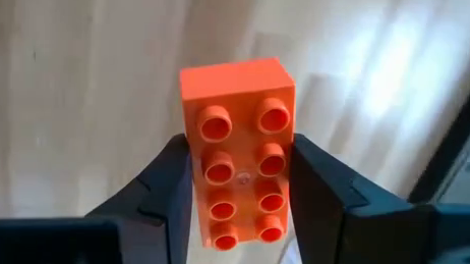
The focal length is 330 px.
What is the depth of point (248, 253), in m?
0.28
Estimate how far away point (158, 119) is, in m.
0.19
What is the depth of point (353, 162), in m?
0.28
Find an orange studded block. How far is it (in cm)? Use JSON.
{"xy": [237, 94], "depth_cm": 9.2}
